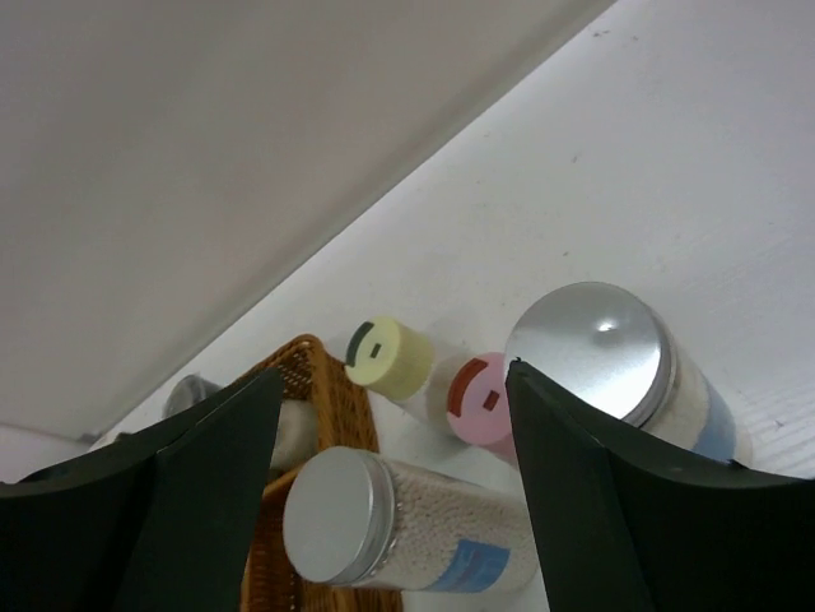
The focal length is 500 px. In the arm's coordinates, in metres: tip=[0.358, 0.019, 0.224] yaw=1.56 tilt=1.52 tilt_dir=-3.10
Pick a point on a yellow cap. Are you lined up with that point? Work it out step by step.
Yellow cap: at (389, 357)
Spot straight below the gripper: (643, 507)
Error right in the image ≈ -0.087 m
Error up in the image ≈ 0.080 m
Image right, in the arm's axes = (cos(yaw), sin(yaw)) = (cos(1.56), sin(1.56)) = (0.011, 1.000)
Image up, in the arm's axes = (-sin(yaw), cos(yaw)) = (-1.000, 0.011)
Move = error right · image right + error up · image up = -0.087 · (0.011, 1.000) + 0.080 · (-1.000, 0.011) = (-0.081, -0.086) m
Goal = tip + move = (0.358, 0.019) + (-0.081, -0.086) = (0.277, -0.067) m
Distance to move = √((-0.081)² + (-0.086)²) = 0.118 m
Lined up (within 0.02 m)? 0.118 ≥ 0.02, so no
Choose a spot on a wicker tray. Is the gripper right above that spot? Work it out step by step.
Wicker tray: at (315, 379)
Spot straight below the gripper: (643, 507)
Error right in the image ≈ -0.207 m
Error up in the image ≈ 0.124 m
Image right, in the arm's axes = (cos(yaw), sin(yaw)) = (cos(1.56), sin(1.56)) = (0.011, 1.000)
Image up, in the arm's axes = (-sin(yaw), cos(yaw)) = (-1.000, 0.011)
Move = error right · image right + error up · image up = -0.207 · (0.011, 1.000) + 0.124 · (-1.000, 0.011) = (-0.126, -0.206) m
Goal = tip + move = (0.358, 0.019) + (-0.126, -0.206) = (0.232, -0.187) m
Distance to move = √((-0.126)² + (-0.206)²) = 0.241 m
Lined up (within 0.02 m)? 0.241 ≥ 0.02, so no
